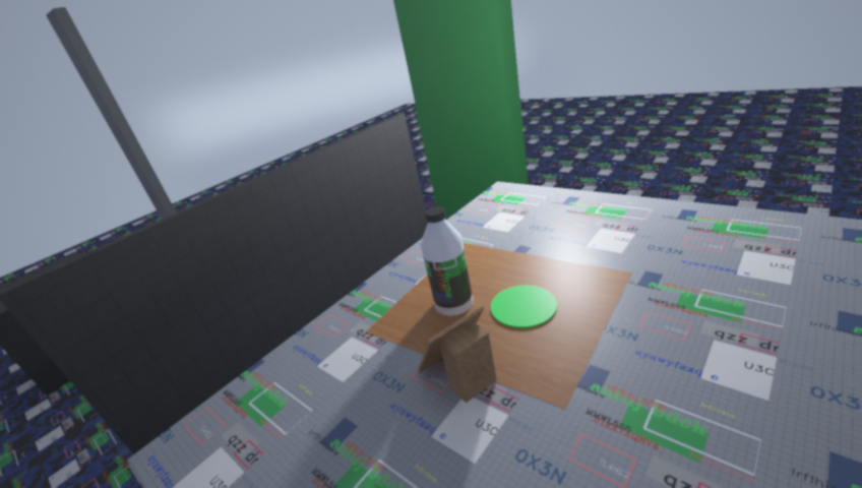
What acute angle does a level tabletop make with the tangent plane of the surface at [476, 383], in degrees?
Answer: 90
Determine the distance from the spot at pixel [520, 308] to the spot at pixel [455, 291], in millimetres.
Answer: 106
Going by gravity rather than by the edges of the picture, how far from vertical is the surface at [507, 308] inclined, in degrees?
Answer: 90
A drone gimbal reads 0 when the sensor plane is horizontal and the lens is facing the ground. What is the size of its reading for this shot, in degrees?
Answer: 61
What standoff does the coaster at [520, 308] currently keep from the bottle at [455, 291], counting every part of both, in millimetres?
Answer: 33
